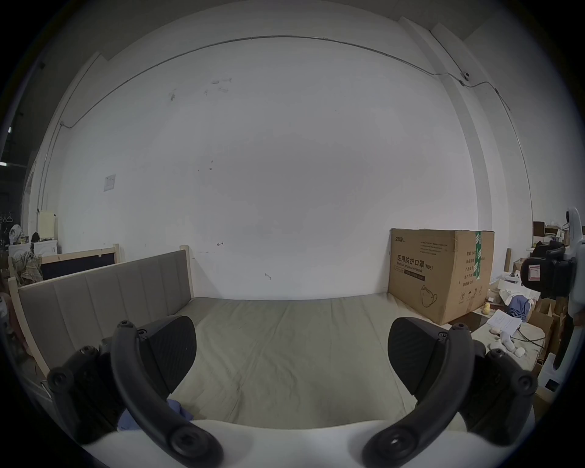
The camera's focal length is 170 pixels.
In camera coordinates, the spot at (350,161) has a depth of 116.7 cm.
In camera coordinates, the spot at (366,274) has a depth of 120.4 cm.
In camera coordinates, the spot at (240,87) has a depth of 110.8 cm.
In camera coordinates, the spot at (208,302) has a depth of 103.8 cm.
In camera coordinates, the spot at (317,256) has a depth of 118.3 cm.
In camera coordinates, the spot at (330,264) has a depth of 118.9 cm.
